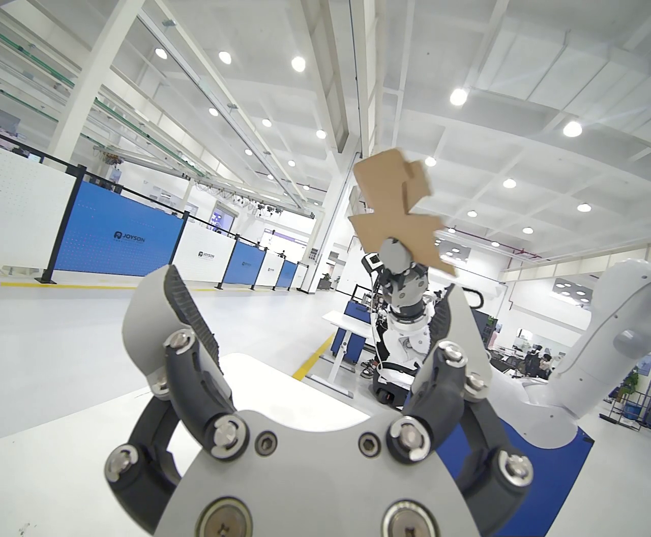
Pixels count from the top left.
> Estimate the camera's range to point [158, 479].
Approximately 0.06 m.
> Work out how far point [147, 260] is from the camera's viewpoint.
Around 3.21 m.
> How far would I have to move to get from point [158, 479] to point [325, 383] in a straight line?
I get 2.50 m.
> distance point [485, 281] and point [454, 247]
About 1.27 m, straight-line.
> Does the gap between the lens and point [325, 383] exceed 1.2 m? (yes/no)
Yes.
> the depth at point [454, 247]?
7.04 m, roughly.
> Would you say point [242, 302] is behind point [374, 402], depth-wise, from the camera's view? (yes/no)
Yes.
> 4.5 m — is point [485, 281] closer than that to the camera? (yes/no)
No.
